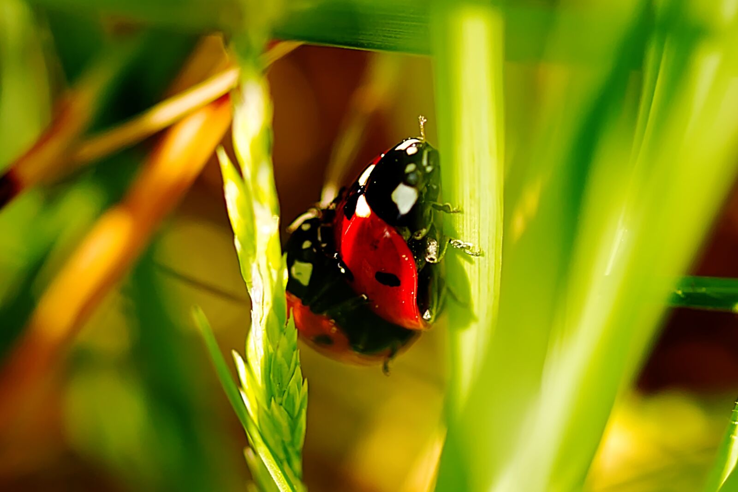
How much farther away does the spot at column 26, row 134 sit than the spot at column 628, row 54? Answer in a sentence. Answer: The spot at column 26, row 134 is 29 millimeters farther back.
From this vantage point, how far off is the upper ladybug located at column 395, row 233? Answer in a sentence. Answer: The camera is 41 millimeters from the upper ladybug located at column 395, row 233.
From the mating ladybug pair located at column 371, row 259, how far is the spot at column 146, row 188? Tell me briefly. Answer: About 14 millimeters apart.
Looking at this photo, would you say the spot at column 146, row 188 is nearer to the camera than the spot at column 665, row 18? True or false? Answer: False
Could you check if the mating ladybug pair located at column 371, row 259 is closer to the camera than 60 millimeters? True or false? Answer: True
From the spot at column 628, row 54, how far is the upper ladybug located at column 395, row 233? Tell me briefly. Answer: ~14 millimeters
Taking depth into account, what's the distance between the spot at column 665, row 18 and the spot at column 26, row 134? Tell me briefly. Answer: About 40 millimeters.
